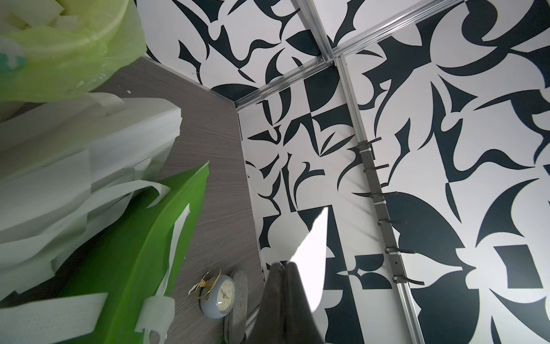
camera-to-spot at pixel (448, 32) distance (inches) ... 21.8
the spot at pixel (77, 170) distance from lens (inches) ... 5.7
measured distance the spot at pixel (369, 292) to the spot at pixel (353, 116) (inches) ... 21.0
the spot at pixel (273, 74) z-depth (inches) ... 29.5
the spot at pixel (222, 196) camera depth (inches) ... 25.0
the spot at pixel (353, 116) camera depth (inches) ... 25.4
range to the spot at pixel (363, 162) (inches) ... 24.3
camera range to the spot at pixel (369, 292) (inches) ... 24.0
